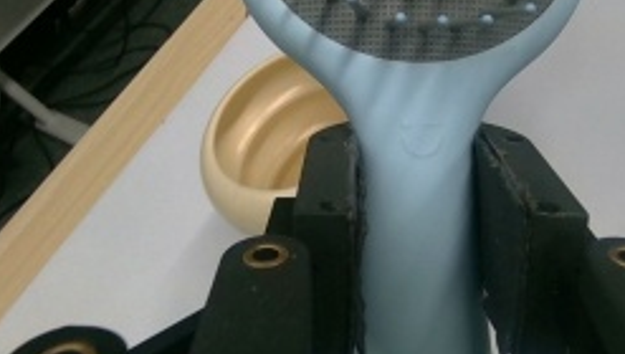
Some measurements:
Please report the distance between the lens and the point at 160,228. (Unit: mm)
371
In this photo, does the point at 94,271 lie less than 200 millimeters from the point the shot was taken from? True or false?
false
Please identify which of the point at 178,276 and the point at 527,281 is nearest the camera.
point at 527,281
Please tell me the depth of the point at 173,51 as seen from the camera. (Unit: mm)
504
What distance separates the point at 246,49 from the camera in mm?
437
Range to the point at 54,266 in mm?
390
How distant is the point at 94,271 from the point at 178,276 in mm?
65
